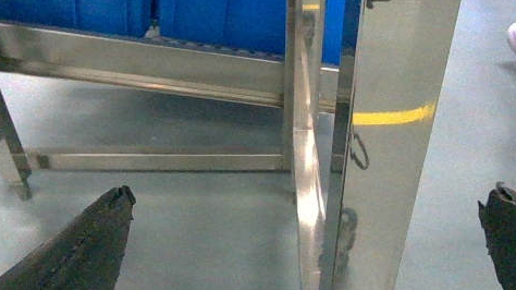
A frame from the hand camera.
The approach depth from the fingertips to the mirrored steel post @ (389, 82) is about 3 in.
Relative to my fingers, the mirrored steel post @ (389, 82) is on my right.
